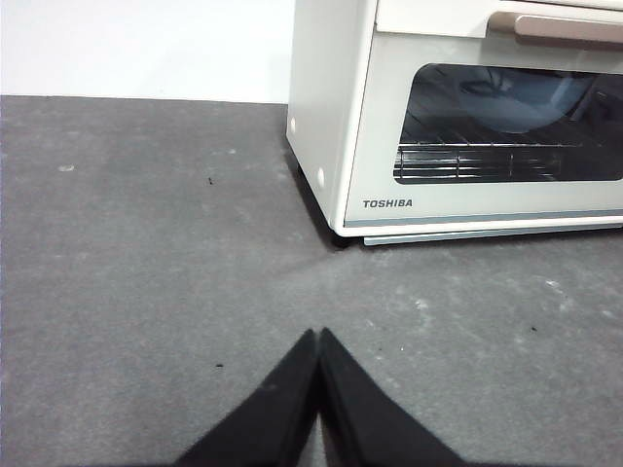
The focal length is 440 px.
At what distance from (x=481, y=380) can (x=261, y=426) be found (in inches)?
9.41

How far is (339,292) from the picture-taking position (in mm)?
337

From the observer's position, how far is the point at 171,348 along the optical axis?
27.5 centimetres

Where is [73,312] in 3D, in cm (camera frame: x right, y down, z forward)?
(-16.1, 5.2, 29.1)

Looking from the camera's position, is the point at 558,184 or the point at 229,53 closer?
the point at 558,184

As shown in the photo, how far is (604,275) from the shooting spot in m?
0.39

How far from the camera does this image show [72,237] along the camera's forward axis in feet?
1.18

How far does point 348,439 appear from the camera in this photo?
0.07 metres

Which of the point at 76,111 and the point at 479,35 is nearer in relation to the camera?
the point at 479,35

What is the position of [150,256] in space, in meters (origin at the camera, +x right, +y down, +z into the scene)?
(-0.133, 0.018, 0.351)

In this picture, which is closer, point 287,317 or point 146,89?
point 287,317

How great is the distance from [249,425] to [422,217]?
1.020ft

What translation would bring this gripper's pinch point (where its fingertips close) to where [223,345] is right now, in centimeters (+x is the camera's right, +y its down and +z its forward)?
(-6.2, 4.1, 15.8)

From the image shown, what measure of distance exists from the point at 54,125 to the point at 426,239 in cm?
48.2

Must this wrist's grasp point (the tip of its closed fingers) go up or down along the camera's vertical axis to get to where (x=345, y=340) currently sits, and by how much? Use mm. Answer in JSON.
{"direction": "down", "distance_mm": 41}

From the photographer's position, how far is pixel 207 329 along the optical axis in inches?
11.49

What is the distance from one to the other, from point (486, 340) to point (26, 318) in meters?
0.30

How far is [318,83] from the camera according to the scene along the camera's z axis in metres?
0.37

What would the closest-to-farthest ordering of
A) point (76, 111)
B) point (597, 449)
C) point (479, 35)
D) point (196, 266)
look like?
1. point (597, 449)
2. point (479, 35)
3. point (196, 266)
4. point (76, 111)

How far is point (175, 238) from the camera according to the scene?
1.227 feet

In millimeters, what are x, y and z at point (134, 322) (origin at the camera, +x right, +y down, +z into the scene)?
(-120, 58, 290)

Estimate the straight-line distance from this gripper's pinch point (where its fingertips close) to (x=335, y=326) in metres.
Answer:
0.19

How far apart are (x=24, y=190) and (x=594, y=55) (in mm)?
489

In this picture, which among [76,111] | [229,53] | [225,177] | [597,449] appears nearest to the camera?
[597,449]

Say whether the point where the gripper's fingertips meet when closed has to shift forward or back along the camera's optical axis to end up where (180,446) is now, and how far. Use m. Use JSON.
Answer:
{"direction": "forward", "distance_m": 0.100}

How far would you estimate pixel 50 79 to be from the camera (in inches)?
24.96
